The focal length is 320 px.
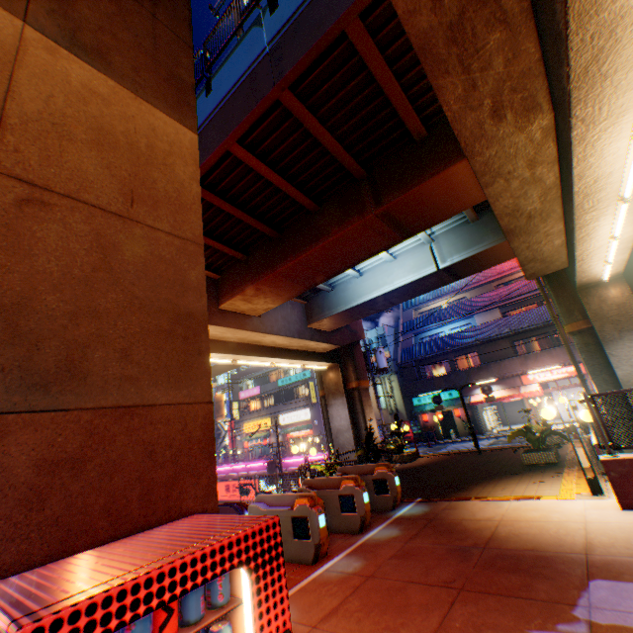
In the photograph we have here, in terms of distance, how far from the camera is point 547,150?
6.26 meters

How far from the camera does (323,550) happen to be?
651 cm

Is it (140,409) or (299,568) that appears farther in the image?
(299,568)

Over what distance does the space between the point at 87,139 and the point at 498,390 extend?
3012 centimetres

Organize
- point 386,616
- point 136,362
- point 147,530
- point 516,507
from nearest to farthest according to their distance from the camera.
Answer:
1. point 147,530
2. point 136,362
3. point 386,616
4. point 516,507

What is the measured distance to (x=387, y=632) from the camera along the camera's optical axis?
3.87m

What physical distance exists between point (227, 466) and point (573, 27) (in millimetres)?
33788

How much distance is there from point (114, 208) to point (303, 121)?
240 inches

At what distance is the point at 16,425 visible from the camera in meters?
1.70

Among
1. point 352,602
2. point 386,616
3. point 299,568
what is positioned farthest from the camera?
point 299,568

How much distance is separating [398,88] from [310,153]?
2597mm

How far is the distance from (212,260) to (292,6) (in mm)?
8113

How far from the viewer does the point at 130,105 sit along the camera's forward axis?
119 inches

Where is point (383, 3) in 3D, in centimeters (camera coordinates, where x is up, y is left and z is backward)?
(568, -121, -574)

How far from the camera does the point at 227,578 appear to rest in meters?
1.61

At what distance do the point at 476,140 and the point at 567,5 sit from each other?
2.48 meters

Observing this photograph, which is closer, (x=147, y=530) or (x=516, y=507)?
(x=147, y=530)

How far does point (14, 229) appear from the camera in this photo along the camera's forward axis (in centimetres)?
199

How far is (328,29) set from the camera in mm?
5746

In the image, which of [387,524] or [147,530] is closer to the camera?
[147,530]

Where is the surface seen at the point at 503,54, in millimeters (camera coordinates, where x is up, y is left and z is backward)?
(3910, -2801, -4730)

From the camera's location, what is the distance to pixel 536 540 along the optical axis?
557 cm

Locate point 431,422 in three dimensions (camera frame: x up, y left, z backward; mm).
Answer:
(-10041, -10882, -29891)
